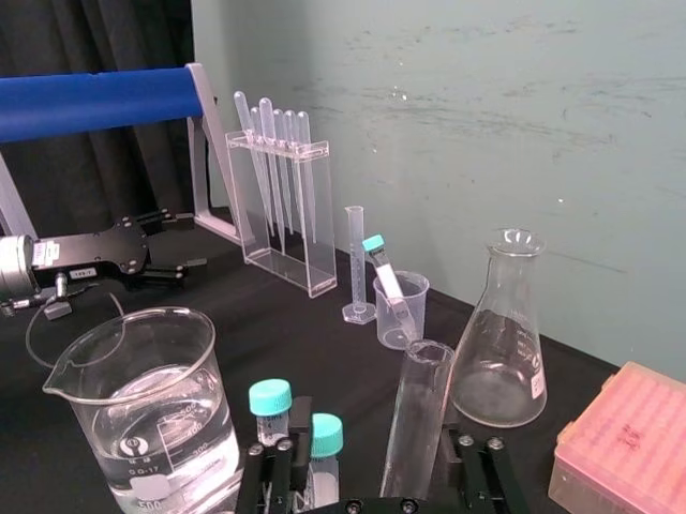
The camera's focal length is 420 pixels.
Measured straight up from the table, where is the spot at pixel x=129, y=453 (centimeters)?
7.9
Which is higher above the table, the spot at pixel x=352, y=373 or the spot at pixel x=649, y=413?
spot at pixel x=649, y=413
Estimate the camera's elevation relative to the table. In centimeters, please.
28.5
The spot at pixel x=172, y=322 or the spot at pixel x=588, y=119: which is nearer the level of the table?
spot at pixel x=172, y=322
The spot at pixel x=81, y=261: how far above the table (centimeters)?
11.9
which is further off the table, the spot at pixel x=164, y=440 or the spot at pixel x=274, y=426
spot at pixel x=274, y=426
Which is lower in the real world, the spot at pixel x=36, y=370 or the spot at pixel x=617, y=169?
spot at pixel x=36, y=370
